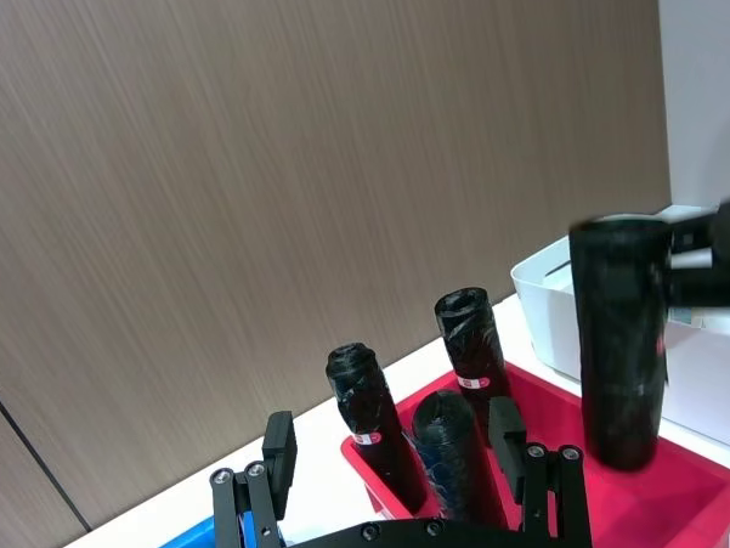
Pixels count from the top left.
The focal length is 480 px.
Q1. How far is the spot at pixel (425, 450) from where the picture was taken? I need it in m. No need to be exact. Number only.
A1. 0.27

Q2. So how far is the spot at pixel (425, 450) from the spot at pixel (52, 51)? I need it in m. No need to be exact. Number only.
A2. 0.46

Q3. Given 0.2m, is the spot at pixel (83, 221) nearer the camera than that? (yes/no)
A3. no

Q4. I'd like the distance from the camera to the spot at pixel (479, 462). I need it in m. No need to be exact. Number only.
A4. 0.28

